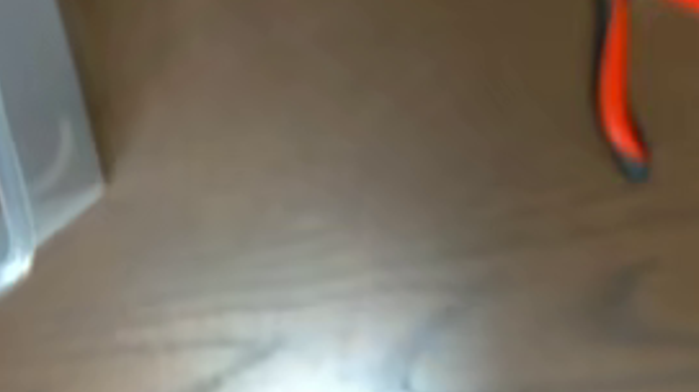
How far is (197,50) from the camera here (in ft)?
1.140

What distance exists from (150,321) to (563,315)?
7.05 inches

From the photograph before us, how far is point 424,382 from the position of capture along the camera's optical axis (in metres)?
0.365

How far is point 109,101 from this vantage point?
1.165ft

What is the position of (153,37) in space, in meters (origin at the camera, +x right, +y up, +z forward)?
(-0.076, 0.062, 0.348)

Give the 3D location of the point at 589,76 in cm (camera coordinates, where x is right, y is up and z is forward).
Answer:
(9.7, 4.8, 33.3)

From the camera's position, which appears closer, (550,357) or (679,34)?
(679,34)

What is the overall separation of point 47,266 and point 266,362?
0.101m

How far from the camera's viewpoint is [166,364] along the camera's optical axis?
0.374 meters

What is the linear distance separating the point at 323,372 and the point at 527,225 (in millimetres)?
110

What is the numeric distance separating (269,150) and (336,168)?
0.028 m

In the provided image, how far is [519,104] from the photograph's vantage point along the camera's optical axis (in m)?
0.338

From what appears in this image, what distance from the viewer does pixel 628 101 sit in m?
0.333

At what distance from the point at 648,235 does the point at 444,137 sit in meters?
0.096

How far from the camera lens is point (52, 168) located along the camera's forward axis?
358mm

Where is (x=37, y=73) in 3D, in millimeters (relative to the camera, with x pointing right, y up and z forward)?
(-123, 48, 355)

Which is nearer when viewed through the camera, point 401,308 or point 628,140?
point 628,140

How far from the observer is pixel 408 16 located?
33.6 cm

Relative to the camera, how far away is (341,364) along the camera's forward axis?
1.204 ft

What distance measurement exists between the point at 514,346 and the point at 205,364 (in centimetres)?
13.6

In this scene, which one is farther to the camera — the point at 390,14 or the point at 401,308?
the point at 401,308
